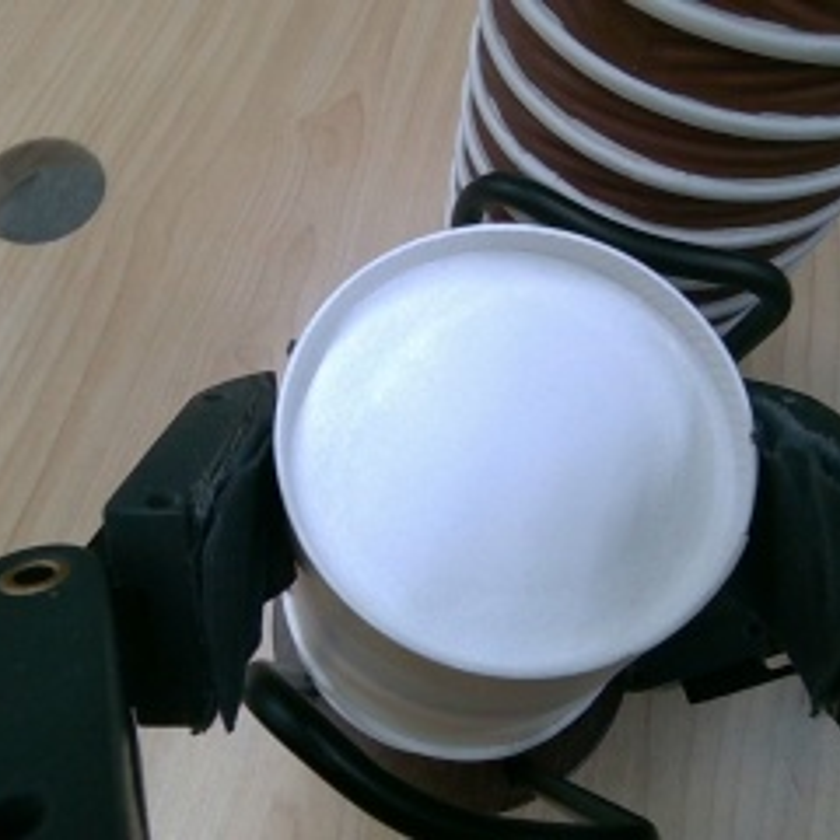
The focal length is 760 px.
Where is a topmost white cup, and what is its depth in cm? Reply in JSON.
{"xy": [516, 453], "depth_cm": 8.8}
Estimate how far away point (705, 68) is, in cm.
11.2
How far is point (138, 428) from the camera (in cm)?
25.9
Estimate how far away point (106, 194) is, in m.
0.293
